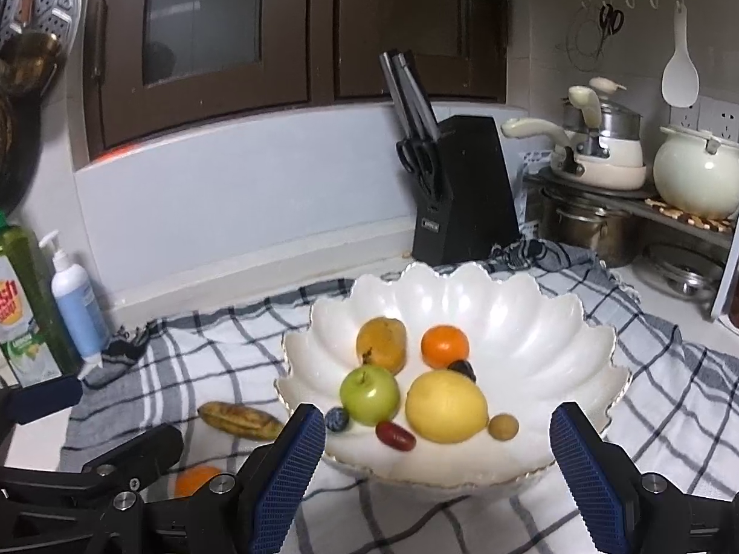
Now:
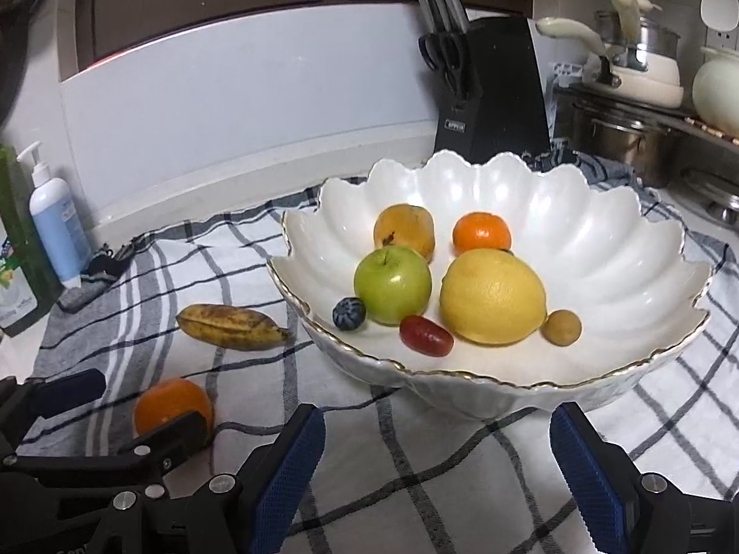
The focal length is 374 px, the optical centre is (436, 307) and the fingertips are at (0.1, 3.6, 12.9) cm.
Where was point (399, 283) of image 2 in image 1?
[374, 397]
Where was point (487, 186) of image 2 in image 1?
[453, 298]
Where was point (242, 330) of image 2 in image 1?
[254, 428]
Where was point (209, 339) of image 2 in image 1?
[227, 430]
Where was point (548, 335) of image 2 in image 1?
[492, 432]
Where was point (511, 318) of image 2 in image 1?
[457, 426]
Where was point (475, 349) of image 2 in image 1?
[433, 446]
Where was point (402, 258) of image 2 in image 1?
[376, 377]
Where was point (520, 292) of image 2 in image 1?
[465, 407]
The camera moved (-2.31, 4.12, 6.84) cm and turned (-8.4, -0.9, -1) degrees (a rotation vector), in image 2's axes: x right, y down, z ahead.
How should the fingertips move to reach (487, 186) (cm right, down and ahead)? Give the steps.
Same point in image 1: (453, 298)
Lens distortion: too large to triangulate
Estimated depth ≈ 33.8 cm
Right of the camera ≈ 4.8 cm
Down from the camera ≈ -11.4 cm
From the fingertips = (right, down, depth) - fingertips = (4.8, -11.4, 33.8) - (0.1, 3.6, 12.9) = (4.7, -15.0, 20.9) cm
Between the fingers? no
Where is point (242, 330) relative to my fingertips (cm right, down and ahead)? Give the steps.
Same point in image 1: (254, 428)
Lens distortion: too large to triangulate
Estimated depth ≈ 21.4 cm
Right of the camera ≈ -12.4 cm
Down from the camera ≈ 1.5 cm
From the fingertips = (right, down, depth) - fingertips = (-12.4, 1.5, 21.4) - (0.1, 3.6, 12.9) = (-12.5, -2.1, 8.5) cm
Between the fingers? no
